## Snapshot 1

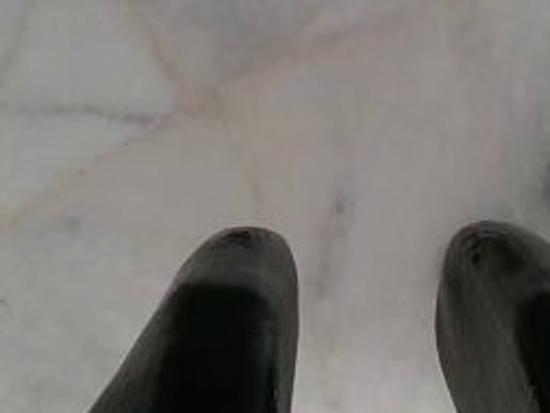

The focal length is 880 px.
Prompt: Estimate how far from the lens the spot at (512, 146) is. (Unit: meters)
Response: 0.655

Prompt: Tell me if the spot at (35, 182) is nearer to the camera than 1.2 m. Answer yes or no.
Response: Yes

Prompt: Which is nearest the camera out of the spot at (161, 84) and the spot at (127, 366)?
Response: spot at (127, 366)

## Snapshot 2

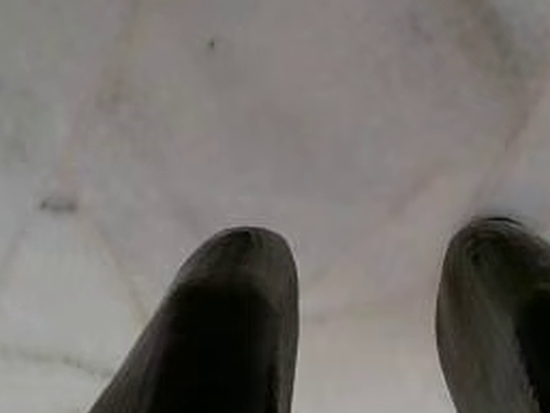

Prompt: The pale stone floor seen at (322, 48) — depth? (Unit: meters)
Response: 0.691

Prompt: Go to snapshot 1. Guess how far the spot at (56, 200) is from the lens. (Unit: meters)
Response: 0.744

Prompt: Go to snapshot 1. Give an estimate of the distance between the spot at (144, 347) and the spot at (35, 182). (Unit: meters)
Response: 0.704

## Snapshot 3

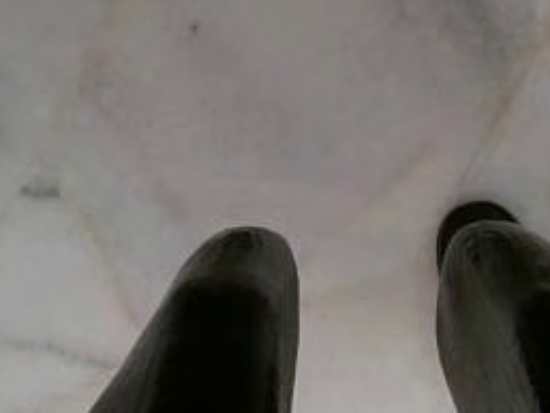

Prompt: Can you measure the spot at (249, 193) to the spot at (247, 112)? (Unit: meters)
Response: 0.065

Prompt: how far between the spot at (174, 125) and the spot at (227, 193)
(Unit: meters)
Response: 0.071

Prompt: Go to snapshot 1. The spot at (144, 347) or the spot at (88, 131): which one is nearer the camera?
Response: spot at (144, 347)

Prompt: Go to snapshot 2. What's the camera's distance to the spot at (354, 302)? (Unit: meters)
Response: 0.679

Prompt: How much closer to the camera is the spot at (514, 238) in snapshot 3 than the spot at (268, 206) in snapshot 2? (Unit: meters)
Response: 0.608

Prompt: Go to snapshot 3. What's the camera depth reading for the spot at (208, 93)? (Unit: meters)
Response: 0.701

